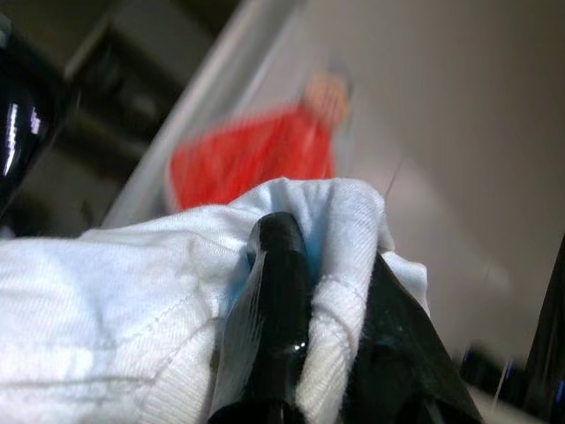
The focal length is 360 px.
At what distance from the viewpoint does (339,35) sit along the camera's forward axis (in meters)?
0.87

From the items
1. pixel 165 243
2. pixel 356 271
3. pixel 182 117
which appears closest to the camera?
pixel 356 271

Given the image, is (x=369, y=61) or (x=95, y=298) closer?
(x=95, y=298)

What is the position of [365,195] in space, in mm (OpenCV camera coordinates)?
(19, -3, 81)

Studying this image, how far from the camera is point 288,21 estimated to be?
849 millimetres

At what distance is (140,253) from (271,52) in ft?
2.80

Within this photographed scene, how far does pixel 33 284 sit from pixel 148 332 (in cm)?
2.4

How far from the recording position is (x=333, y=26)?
87.0 centimetres

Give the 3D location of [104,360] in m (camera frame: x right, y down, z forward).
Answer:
(-0.030, 0.026, 0.060)

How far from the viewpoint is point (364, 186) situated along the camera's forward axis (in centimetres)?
8.5

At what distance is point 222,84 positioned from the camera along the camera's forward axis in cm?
83.8

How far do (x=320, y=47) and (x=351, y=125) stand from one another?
0.20 meters

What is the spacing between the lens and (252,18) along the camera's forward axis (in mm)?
831

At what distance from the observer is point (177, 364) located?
0.07m

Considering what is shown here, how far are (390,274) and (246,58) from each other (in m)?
0.86

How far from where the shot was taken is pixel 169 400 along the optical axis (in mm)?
63

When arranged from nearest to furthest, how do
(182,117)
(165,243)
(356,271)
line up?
(356,271)
(165,243)
(182,117)

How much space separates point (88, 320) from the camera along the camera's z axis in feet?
0.21

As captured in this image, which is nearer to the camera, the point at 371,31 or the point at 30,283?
the point at 30,283

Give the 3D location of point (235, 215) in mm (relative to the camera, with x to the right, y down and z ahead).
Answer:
(-14, 2, 109)

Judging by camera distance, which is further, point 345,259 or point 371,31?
point 371,31
